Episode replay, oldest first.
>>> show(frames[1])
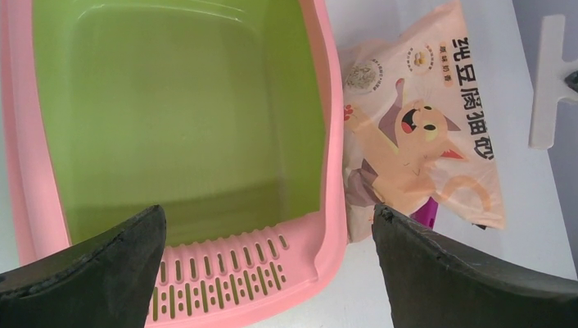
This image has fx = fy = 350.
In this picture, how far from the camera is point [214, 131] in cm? 40.9 centimeters
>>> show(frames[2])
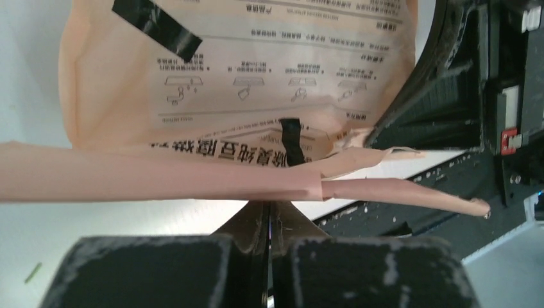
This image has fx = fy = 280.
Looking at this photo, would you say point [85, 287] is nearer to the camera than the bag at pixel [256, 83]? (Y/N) Y
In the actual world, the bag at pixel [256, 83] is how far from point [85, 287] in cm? 18.6 centimeters
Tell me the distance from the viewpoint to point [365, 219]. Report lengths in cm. 27.0 centimeters
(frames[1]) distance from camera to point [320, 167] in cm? 34.4 centimeters
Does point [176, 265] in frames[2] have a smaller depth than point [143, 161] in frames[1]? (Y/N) Y
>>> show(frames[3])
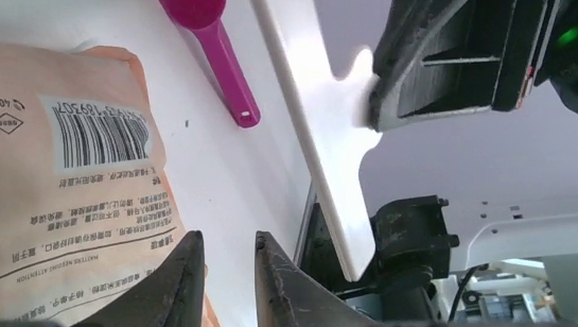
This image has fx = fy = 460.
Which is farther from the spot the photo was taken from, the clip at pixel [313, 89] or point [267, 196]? point [267, 196]
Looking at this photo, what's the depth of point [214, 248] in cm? 34.5 centimeters
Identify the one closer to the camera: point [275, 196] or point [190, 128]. point [190, 128]
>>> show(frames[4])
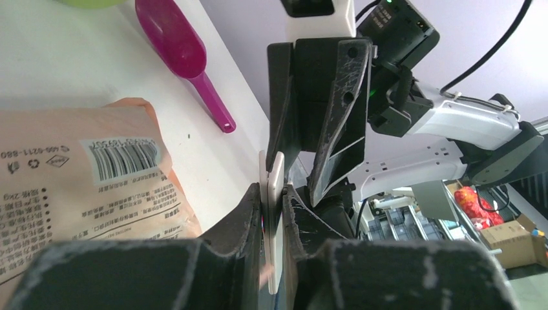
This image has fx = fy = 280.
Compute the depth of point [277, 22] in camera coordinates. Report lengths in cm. 66.7 centimeters
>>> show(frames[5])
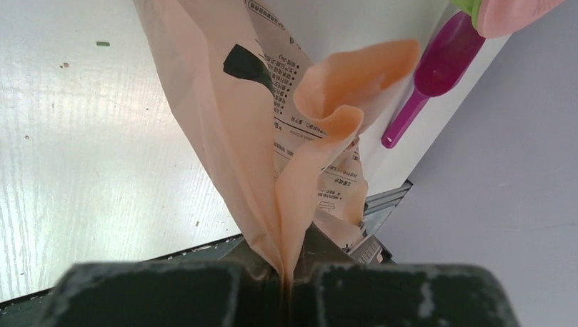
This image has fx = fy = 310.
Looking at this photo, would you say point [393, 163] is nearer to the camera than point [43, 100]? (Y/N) N
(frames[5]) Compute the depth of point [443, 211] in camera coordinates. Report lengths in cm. 77.1 centimeters
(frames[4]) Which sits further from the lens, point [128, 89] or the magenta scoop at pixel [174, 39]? the magenta scoop at pixel [174, 39]
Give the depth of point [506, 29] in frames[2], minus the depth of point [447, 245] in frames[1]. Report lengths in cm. 4.2 centimeters
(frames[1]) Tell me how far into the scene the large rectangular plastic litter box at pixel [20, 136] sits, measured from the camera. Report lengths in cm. 21.8 centimeters
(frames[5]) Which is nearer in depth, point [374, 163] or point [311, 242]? point [311, 242]
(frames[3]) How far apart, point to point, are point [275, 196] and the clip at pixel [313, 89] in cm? 36.1 centimeters
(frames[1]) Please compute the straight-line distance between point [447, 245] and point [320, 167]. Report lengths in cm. 24.5 centimeters
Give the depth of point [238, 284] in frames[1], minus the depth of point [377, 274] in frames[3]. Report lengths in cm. -18.5 centimeters
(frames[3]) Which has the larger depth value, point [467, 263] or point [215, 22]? point [467, 263]
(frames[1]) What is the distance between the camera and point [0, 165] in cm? 31.5 centimeters
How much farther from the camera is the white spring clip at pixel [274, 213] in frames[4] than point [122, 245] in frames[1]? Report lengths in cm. 4.0 centimeters
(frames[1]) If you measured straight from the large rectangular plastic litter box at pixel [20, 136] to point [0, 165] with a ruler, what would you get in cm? 13.9 centimeters
